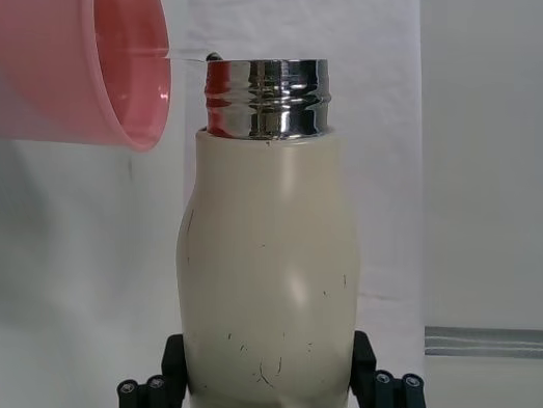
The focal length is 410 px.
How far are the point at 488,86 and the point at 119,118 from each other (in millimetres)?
815

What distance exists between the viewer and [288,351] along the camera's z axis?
14.0 cm

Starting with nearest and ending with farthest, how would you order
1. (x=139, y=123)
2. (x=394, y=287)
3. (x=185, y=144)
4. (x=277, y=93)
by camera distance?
(x=277, y=93) → (x=139, y=123) → (x=185, y=144) → (x=394, y=287)

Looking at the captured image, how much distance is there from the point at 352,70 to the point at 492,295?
0.503 meters

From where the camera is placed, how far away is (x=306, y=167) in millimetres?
129

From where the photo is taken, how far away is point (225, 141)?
0.419 feet

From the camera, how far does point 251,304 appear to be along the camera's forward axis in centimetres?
13.6

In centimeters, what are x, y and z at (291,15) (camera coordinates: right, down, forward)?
(2.7, -26.2, 57.4)

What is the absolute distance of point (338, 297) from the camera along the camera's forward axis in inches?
5.63

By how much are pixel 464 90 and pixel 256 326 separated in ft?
2.632

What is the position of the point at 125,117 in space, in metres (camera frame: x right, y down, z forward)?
(-0.056, -0.033, 0.155)

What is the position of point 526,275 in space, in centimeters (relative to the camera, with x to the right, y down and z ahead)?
(46.9, 13.2, 76.6)

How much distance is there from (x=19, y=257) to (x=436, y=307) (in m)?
0.737

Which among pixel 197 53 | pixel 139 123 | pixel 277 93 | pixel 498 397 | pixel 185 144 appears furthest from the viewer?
pixel 498 397

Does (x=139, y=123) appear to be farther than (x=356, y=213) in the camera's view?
No

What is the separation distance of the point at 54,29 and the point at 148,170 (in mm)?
280

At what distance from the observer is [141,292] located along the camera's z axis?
1.171 feet

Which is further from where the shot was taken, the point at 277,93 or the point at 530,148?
the point at 530,148

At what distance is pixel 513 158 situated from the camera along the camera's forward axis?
2.574ft

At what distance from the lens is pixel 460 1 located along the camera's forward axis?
0.807 m

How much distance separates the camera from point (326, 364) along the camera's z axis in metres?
0.146

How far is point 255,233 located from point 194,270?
0.092 ft

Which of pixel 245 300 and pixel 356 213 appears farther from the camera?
pixel 356 213
